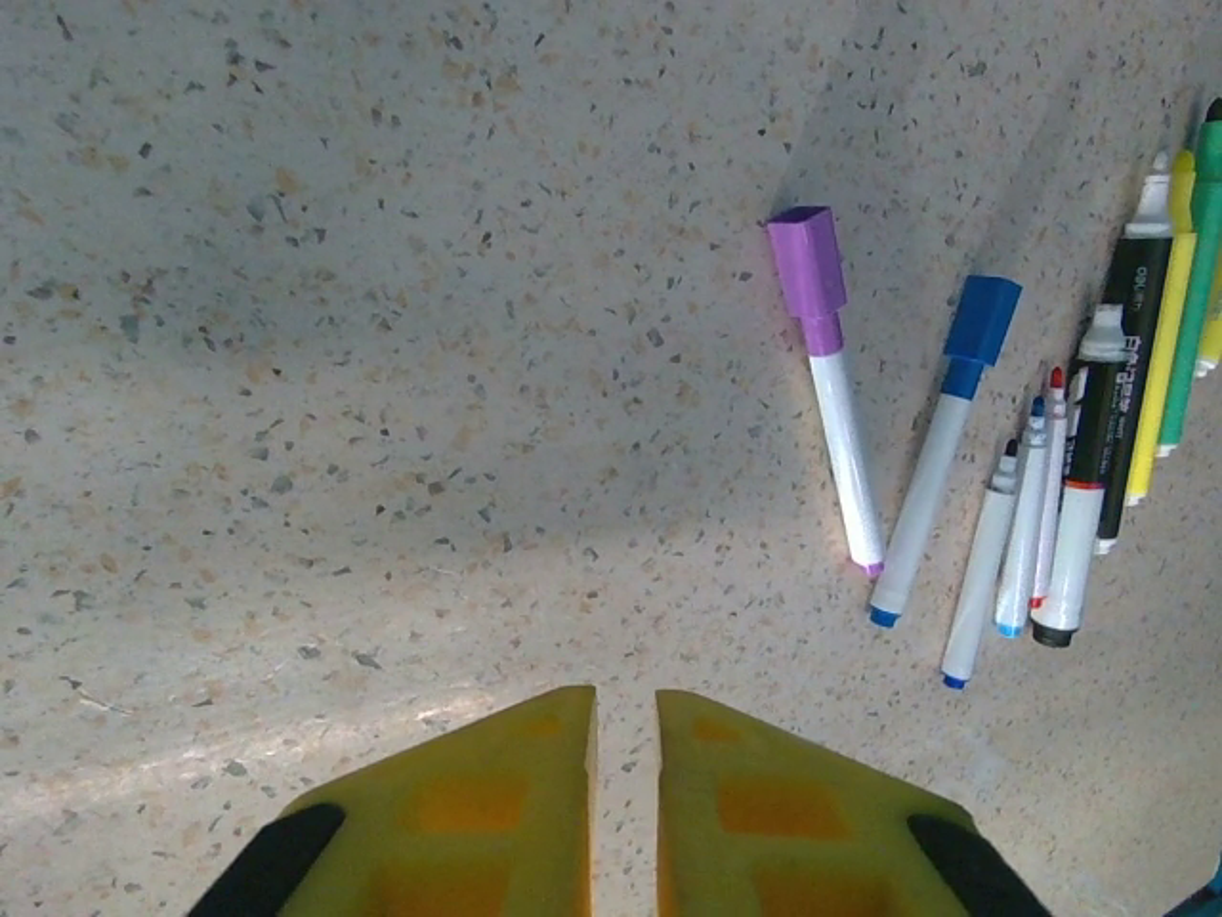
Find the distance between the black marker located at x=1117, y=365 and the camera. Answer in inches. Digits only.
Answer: 9.6
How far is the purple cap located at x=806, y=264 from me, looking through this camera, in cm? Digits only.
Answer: 17.2
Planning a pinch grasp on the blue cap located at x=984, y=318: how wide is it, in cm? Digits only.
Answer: 1.4
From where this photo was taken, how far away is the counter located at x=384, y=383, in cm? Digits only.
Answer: 14.1
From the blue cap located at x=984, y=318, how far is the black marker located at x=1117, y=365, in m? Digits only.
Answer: 0.072
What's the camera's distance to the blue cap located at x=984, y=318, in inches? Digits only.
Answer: 8.3
